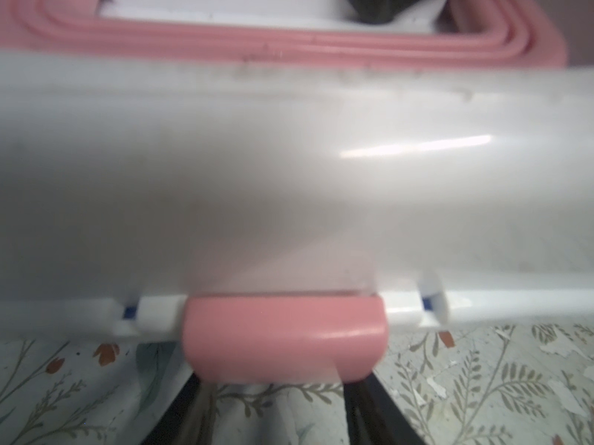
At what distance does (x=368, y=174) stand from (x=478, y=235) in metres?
0.03

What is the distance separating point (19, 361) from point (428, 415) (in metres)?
0.21

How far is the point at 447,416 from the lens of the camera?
0.427ft

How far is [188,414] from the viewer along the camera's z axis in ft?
0.19

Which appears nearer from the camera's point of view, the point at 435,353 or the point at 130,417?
the point at 130,417

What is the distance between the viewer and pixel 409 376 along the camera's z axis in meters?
0.14

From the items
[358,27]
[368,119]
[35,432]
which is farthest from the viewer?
[35,432]

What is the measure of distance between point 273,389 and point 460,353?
0.10 metres

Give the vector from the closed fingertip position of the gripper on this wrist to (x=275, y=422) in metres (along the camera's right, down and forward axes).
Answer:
(-0.003, 0.039, 0.026)

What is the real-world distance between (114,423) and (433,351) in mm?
165

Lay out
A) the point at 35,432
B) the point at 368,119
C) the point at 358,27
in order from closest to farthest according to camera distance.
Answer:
1. the point at 368,119
2. the point at 358,27
3. the point at 35,432

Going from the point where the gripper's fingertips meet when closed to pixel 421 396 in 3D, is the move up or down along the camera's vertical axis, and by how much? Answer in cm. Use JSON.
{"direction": "down", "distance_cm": 3.2}

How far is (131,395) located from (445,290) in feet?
0.47

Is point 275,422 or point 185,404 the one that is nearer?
point 185,404

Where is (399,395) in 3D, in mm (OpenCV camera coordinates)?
(52, 82, 132)

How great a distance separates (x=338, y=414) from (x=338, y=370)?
0.49 inches

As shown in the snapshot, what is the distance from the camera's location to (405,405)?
13.0 cm

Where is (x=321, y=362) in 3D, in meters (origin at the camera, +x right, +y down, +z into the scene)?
(0.006, 0.032, 0.061)

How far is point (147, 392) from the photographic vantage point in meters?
0.12

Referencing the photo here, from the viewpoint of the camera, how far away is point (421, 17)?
0.06m

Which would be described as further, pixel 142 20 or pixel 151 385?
pixel 151 385

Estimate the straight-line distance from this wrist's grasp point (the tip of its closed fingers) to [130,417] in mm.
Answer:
82

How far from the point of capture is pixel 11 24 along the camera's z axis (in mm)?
47

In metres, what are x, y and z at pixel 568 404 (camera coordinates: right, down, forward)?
(0.140, 0.088, 0.140)

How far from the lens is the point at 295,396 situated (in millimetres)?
125

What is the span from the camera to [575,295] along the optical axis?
71 mm

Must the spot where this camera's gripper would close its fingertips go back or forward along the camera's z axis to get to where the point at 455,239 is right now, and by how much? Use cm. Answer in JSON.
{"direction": "back", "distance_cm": 4.5}
